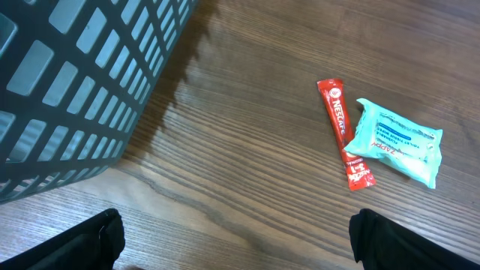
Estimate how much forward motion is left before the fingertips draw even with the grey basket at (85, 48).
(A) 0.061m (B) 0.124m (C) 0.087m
C
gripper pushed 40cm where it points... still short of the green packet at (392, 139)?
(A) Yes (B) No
B
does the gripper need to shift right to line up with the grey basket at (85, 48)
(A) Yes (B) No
B
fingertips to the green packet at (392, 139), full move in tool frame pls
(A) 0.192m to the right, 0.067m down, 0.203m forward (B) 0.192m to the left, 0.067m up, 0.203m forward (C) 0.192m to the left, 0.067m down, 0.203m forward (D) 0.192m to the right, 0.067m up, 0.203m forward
A
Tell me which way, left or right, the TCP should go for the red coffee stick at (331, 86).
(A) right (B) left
A
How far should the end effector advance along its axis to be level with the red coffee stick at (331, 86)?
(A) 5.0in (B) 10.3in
B
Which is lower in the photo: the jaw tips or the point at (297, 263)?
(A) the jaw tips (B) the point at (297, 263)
B
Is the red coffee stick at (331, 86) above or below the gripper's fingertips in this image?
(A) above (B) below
A
